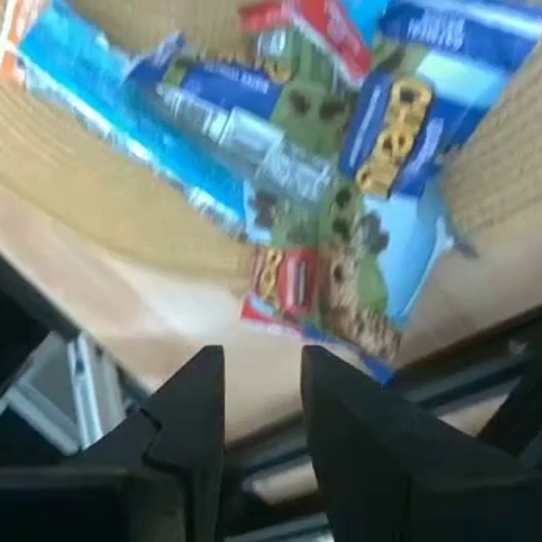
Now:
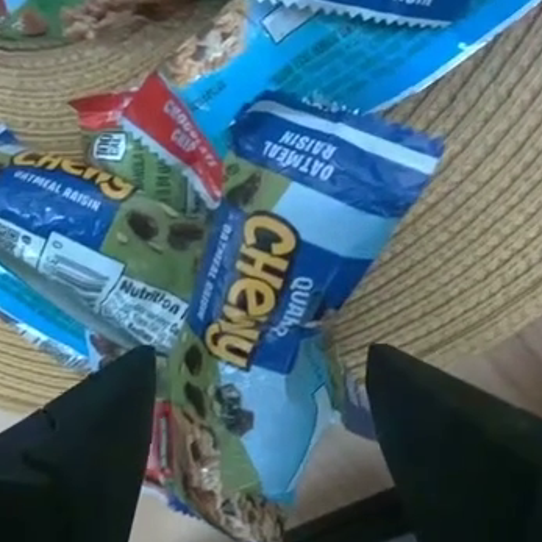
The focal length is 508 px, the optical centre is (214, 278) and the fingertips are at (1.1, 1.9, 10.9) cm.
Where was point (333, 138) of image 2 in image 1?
[464, 14]
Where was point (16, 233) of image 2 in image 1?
[206, 112]
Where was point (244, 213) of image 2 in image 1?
[392, 77]
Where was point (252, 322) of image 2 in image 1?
[394, 161]
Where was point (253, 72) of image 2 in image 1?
out of view
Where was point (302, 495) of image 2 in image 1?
[410, 329]
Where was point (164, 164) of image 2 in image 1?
[318, 53]
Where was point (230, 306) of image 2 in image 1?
[378, 150]
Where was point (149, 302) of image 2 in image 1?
[301, 163]
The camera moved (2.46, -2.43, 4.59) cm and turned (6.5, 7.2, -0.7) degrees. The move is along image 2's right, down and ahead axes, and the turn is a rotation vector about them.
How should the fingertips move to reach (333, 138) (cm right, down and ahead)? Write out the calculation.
In image 1: (464, 14)
Lens distortion: small
Corrected for the turn = (464, 14) rotated by (-6.5, -7.2, 0.7) degrees = (382, 97)
Disparity in x = 382 − 333 = 49 px
Pixels from centre = 382 − 214 = 168 px
Depth = (focal length × move right − pixels from centre × move ahead) ÷ disparity = (508 × 2.46 − 168 × 4.59) ÷ 49 = (1249.68 − 771.12) ÷ 49 = 478.56 ÷ 49 = 9.8 cm
Right of the camera = (x − centre x) × depth ÷ focal length = (333 − 214) × 9.8 ÷ 508 = 2.3 cm
Down from the camera = (y − centre y) × depth ÷ focal length = (138 − 278) × 9.8 ÷ 508 = -2.7 cm
Offset = (right, down, depth) − fingertips = (2.3, -2.7, 9.8) − (1.1, 1.9, 10.9) = (1.2, -4.6, -1.1) cm
Between the fingers? no
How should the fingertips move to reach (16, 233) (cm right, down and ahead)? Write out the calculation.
In image 1: (206, 112)
Lens distortion: small
Corrected for the turn = (206, 112) rotated by (-6.5, -7.2, 0.7) degrees = (144, 172)
Disparity in x = 144 − 16 = 128 px
Pixels from centre = 144 − 214 = -70 px
Depth = (focal length × move right − pixels from centre × move ahead) ÷ disparity = (508 × 2.46 − (-70) × 4.59) ÷ 128 = (1249.68 − (-321.3)) ÷ 128 = 1570.98 ÷ 128 = 12.3 cm
Right of the camera = (x − centre x) × depth ÷ focal length = (16 − 214) × 12.3 ÷ 508 = -4.8 cm
Down from the camera = (y − centre y) × depth ÷ focal length = (233 − 278) × 12.3 ÷ 508 = -1.1 cm
Offset = (right, down, depth) − fingertips = (-4.8, -1.1, 12.3) − (1.1, 1.9, 10.9) = (-5.9, -3.0, 1.4) cm
Between the fingers? no
